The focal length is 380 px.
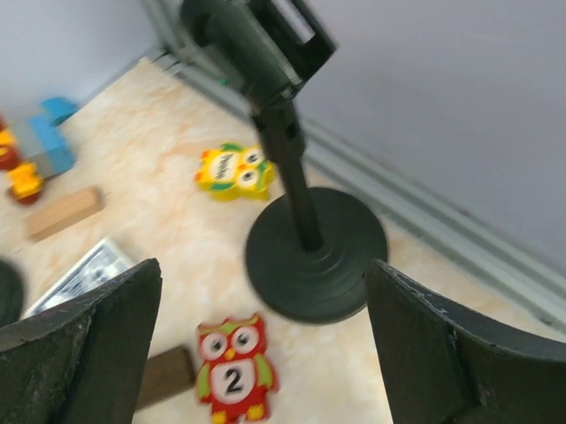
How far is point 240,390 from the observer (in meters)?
0.248

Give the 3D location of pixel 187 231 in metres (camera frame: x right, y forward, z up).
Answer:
(-0.086, 0.339, -0.018)

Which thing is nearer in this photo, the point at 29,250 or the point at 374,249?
the point at 374,249

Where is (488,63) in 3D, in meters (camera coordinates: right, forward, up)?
(0.117, 0.219, 0.085)

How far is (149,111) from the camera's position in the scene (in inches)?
16.80

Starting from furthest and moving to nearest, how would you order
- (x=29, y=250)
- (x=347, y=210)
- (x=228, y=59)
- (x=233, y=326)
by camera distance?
(x=29, y=250) > (x=347, y=210) > (x=233, y=326) > (x=228, y=59)

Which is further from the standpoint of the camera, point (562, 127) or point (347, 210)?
point (347, 210)

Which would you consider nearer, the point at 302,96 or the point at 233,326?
the point at 233,326

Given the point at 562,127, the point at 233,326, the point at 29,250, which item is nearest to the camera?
the point at 562,127

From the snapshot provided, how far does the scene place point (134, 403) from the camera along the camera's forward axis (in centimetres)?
11.8

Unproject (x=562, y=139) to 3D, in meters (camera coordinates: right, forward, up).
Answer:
(0.158, 0.219, 0.041)

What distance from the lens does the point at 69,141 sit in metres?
0.427

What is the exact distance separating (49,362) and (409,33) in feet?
0.838

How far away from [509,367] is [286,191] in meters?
0.170

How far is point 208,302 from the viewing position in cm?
30.3

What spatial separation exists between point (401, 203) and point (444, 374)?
246 millimetres

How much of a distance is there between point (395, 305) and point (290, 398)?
0.177m

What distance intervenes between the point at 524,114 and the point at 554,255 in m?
0.113

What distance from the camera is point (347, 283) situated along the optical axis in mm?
273

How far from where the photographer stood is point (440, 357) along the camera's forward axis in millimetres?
85

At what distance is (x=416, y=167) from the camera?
320 mm

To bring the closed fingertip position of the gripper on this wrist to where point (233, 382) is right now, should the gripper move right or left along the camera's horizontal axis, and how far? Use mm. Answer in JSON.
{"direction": "left", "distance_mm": 25}

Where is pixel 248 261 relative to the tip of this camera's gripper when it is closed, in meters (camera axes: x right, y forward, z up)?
(-0.020, 0.152, -0.018)

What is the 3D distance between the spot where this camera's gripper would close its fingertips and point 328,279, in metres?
0.136

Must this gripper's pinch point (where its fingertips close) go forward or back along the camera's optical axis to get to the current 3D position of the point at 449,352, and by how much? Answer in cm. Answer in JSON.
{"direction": "back", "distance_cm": 6.8}

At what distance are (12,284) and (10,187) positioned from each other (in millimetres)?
109

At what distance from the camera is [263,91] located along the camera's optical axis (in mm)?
138
